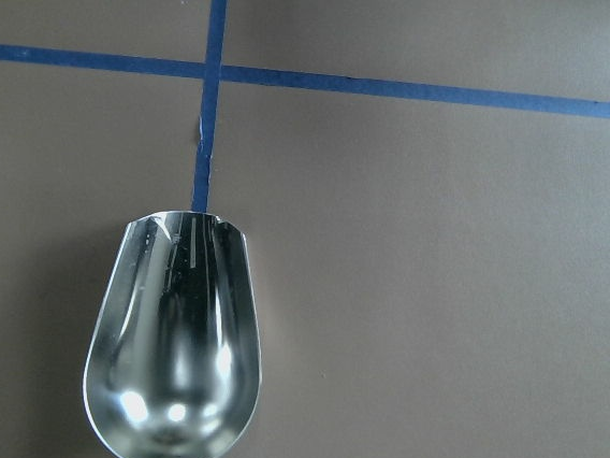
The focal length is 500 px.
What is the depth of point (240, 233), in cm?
30.6
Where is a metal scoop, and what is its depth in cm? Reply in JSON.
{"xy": [172, 382], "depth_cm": 28.9}
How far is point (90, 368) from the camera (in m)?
0.280
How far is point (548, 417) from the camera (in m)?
0.319
